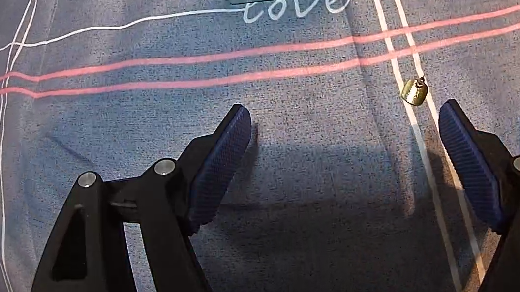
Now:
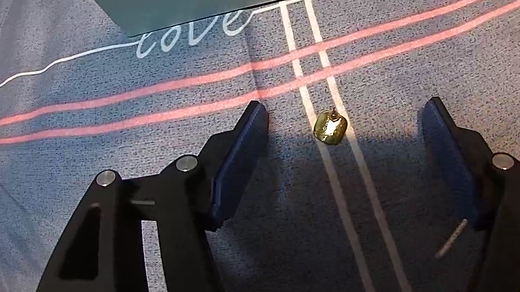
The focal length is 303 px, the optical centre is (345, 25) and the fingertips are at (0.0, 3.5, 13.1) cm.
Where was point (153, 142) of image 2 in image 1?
[262, 95]
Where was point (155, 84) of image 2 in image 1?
[265, 46]
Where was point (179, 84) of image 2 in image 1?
[289, 48]
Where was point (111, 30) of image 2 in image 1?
out of view
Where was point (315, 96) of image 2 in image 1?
[403, 67]
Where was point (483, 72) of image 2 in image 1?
out of view
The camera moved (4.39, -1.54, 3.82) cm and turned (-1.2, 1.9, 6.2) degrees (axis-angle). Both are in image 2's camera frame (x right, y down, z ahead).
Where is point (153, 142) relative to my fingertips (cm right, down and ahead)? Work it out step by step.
Match in image 1: (262, 95)
Lens distortion: too large to triangulate
Depth by eye: about 11.1 cm
Right of the camera: about -8.8 cm
Down from the camera: about 5.4 cm
From the fingertips = (right, down, depth) - fingertips = (-8.8, 5.4, 11.1) - (0.0, 3.5, 13.1) = (-8.8, 1.9, -2.0) cm
Is that point where the fingertips would close? no
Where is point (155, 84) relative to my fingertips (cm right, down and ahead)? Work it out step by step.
Match in image 1: (265, 46)
Lens distortion: too large to triangulate
Depth by eye: about 12.6 cm
Right of the camera: about -9.3 cm
Down from the camera: about 2.9 cm
From the fingertips = (right, down, depth) - fingertips = (-9.3, 2.9, 12.6) - (0.0, 3.5, 13.1) = (-9.3, -0.6, -0.5) cm
Is that point where the fingertips would close? no
